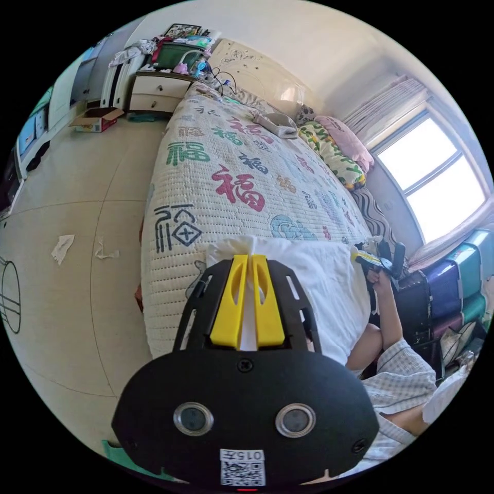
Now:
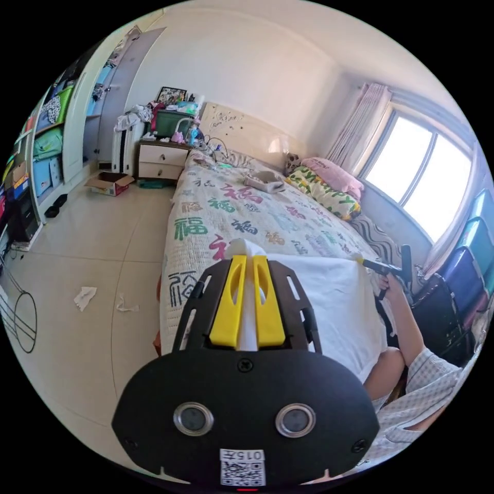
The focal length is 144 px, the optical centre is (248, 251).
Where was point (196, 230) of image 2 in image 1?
[195, 156]
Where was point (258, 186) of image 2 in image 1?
[269, 126]
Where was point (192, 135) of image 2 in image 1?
[199, 67]
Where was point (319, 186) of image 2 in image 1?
[329, 146]
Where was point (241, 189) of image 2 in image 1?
[249, 125]
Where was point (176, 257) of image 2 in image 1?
[166, 185]
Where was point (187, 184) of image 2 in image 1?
[187, 110]
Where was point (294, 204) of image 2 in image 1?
[304, 156]
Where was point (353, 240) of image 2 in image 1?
[353, 210]
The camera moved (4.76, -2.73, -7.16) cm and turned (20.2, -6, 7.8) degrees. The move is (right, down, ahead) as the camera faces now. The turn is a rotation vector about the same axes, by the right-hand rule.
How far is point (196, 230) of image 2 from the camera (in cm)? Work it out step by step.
In image 1: (195, 156)
Lens distortion: too large to triangulate
Depth by eye ~ 40.9 cm
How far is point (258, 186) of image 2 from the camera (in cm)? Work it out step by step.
In image 1: (269, 126)
Lens distortion: too large to triangulate
Depth by eye ~ 88.0 cm
